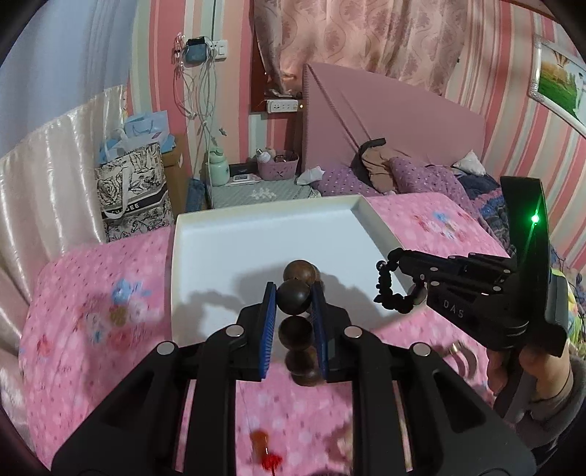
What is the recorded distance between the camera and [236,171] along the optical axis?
1.062 meters

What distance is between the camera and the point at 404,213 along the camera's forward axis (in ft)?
1.418

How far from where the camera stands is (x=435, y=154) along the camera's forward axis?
4.403ft

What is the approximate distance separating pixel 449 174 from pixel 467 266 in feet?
3.512

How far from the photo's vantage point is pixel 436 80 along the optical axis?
105.8 centimetres

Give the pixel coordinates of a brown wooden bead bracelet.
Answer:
(297, 322)

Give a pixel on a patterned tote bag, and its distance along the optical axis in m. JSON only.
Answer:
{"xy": [131, 187], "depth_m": 0.531}

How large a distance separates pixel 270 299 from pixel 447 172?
1.236m

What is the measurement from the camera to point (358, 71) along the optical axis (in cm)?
87.6

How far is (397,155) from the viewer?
1.109 m

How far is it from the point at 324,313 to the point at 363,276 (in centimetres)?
24.7

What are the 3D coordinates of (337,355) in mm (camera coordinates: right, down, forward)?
(15, 41, 67)

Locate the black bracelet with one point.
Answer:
[388, 289]

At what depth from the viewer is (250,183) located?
1028mm

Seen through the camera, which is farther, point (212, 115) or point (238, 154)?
point (238, 154)

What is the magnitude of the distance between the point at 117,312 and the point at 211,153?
87.2 centimetres

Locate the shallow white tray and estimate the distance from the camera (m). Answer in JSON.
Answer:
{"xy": [263, 234], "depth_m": 0.357}

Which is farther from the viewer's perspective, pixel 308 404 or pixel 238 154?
pixel 238 154

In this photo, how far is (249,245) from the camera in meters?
0.338

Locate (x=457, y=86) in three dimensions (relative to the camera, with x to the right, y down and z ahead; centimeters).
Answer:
(132.6, -118.1, 116.0)

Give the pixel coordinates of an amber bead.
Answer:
(265, 449)
